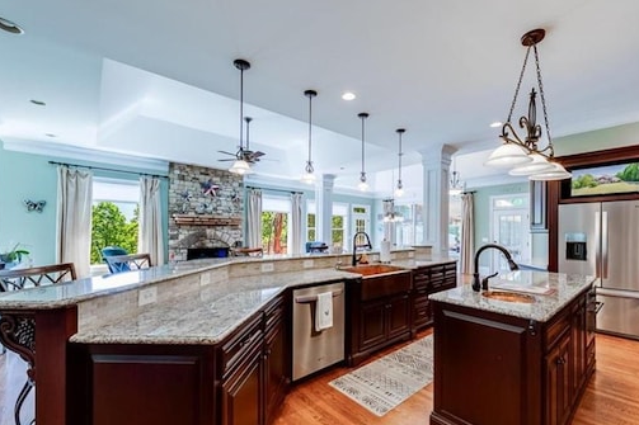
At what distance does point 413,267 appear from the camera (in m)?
3.74

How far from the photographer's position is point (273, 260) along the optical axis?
3157 mm

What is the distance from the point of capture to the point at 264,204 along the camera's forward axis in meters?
8.43

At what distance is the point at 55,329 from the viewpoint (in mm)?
1350

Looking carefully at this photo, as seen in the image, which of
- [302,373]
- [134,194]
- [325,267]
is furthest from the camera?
[134,194]

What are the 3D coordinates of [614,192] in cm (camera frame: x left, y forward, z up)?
(-376, 369, 25)

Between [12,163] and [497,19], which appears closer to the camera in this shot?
[497,19]

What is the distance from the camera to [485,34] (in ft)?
7.13

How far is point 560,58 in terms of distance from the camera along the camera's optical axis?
7.95 feet

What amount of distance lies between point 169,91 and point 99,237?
3.55 metres

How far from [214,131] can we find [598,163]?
5945 millimetres

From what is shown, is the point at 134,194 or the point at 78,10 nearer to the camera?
the point at 78,10

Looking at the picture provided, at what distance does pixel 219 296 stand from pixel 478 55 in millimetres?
2670

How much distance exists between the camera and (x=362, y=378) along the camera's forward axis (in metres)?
2.70

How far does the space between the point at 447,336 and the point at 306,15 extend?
7.47ft

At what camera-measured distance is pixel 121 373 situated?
133cm

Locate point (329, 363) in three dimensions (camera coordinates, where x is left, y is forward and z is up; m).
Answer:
(-0.11, 2.80, -1.41)

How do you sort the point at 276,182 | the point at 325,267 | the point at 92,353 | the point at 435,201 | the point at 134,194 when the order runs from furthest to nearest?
the point at 276,182
the point at 134,194
the point at 435,201
the point at 325,267
the point at 92,353

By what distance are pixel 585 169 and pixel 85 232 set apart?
26.5 ft

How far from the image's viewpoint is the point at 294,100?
344 cm

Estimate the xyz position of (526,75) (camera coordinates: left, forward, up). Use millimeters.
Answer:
(-1856, 2691, 1213)

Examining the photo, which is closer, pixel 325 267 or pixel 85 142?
pixel 325 267

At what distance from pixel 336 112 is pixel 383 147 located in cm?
196
